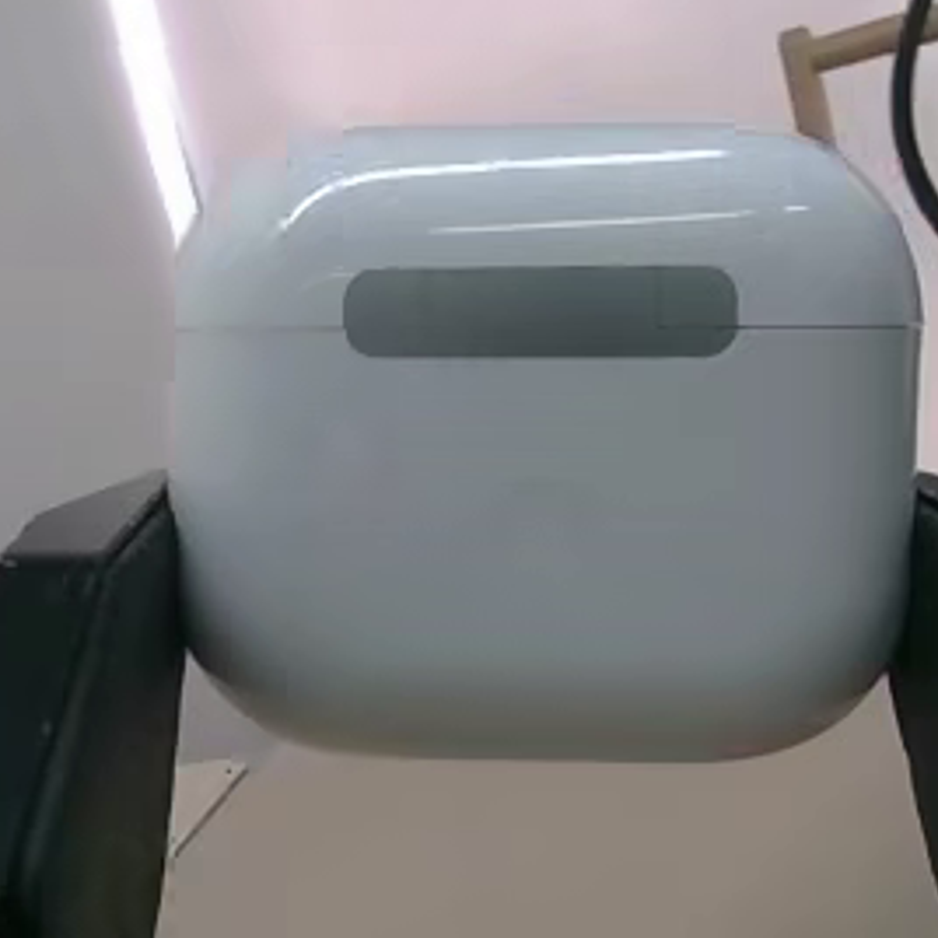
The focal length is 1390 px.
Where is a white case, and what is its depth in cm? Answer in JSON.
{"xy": [544, 404], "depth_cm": 8.6}
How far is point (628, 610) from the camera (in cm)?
8.8
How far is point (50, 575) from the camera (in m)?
0.080
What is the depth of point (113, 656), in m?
0.077
